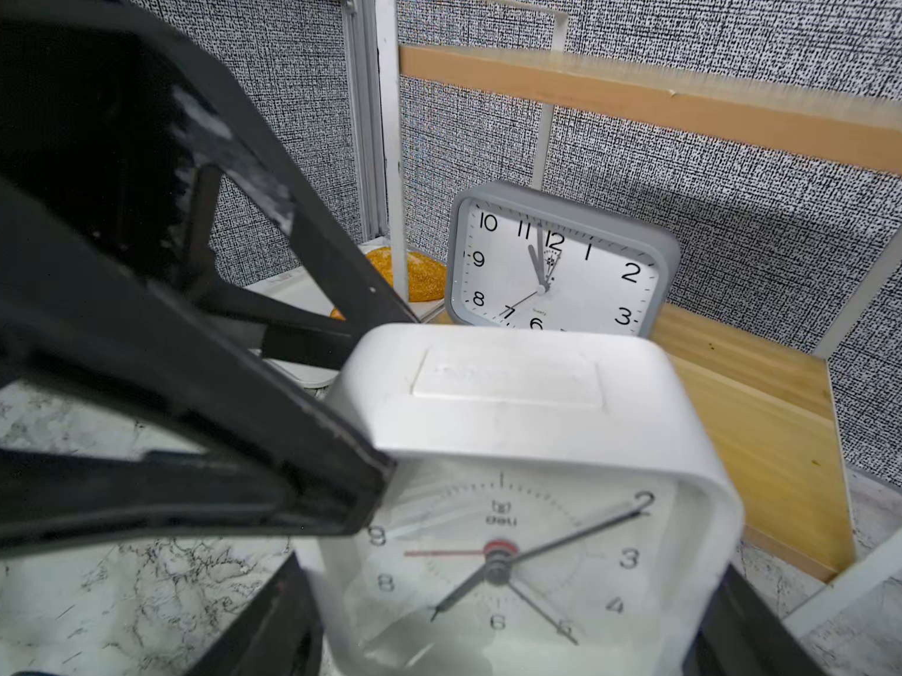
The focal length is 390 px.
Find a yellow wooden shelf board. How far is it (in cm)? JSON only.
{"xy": [759, 389], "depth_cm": 29.7}
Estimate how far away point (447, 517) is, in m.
0.077
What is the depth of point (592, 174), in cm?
55.8
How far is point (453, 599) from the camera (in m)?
0.085
